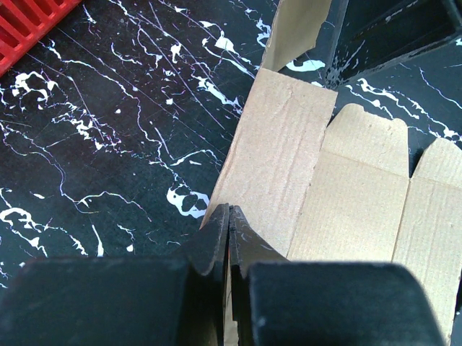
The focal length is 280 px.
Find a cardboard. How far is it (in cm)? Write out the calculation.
Pixel: (267, 171)
Endpoints: (230, 147), (312, 174)
Size in pixels = √((312 − 230)² + (174 − 147)²) = 86 px
Actual size ≈ 4.8 cm
Depth = focal length × actual size / size in pixels = 280 × 4.8 / 86 = 15.6 cm
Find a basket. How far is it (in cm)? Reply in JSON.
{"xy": [26, 19], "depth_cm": 24.4}
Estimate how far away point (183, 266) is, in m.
0.036
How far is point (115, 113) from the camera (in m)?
0.262
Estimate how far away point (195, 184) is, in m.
0.247
